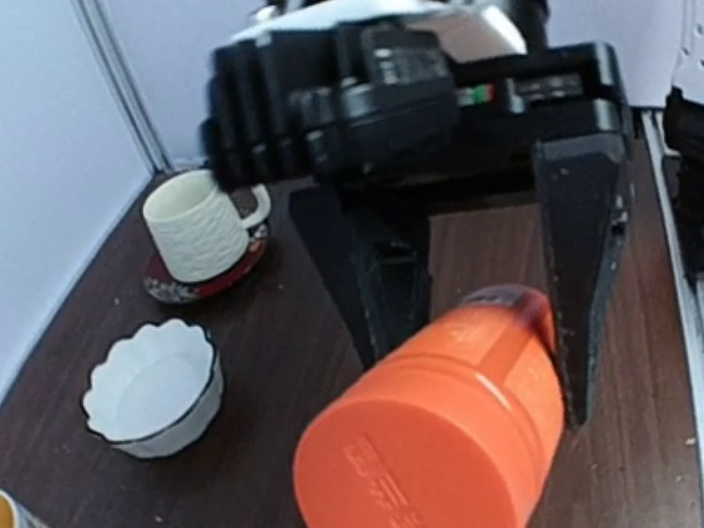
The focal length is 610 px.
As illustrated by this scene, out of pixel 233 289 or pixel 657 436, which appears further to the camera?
pixel 233 289

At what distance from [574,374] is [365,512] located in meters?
0.068

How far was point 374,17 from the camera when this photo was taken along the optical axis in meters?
0.099

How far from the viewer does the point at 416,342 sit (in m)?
0.148

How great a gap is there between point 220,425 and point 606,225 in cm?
43.8

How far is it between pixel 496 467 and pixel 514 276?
1.518ft

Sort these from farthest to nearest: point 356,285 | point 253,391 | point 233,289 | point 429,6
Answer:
point 233,289, point 253,391, point 356,285, point 429,6

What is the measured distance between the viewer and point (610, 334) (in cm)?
47.3

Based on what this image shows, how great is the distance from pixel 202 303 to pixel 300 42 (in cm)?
57.6

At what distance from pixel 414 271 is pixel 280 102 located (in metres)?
0.127

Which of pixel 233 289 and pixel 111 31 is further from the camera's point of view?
pixel 111 31

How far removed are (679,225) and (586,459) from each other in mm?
270

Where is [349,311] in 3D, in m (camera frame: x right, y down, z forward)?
(-0.001, 0.014, 0.182)

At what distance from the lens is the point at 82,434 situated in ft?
1.799

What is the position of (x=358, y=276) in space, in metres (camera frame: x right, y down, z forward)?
(0.002, 0.004, 0.178)

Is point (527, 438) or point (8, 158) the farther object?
point (8, 158)

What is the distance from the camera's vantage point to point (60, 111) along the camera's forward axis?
769 mm

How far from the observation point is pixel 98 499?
0.485 meters

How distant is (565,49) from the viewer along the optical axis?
0.145m

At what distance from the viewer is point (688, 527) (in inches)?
13.14

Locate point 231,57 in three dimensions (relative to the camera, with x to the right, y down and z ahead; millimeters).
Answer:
(-20, -33, 95)

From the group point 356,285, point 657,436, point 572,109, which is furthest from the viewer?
point 657,436

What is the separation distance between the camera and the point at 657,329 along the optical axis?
462 millimetres
